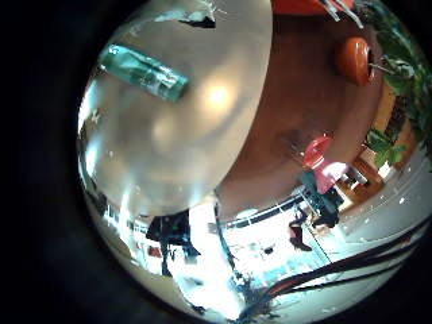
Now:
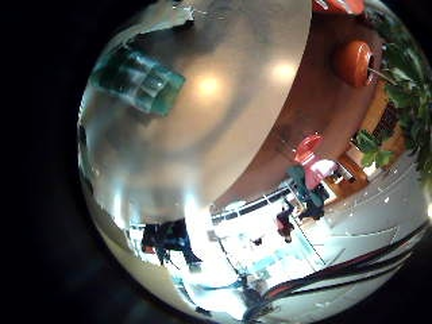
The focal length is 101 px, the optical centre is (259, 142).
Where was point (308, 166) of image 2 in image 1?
[319, 171]
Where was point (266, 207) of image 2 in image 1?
[279, 215]
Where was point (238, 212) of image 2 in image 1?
[249, 220]
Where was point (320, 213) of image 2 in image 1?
[335, 220]
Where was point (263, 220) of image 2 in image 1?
[275, 229]
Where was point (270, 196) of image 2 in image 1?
[283, 204]
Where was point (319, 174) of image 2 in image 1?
[331, 179]
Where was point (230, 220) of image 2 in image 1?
[241, 228]
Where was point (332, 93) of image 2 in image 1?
[338, 94]
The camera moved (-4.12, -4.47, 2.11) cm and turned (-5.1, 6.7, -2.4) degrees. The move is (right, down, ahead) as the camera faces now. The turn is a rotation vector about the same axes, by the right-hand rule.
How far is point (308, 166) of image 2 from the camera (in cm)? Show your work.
Same point in image 1: (319, 171)
Lens distortion: too large to triangulate
Depth by eye ≈ 117.3 cm
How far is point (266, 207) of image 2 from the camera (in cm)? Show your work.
Same point in image 1: (279, 215)
Lens distortion: too large to triangulate
Depth by eye ≈ 308.1 cm
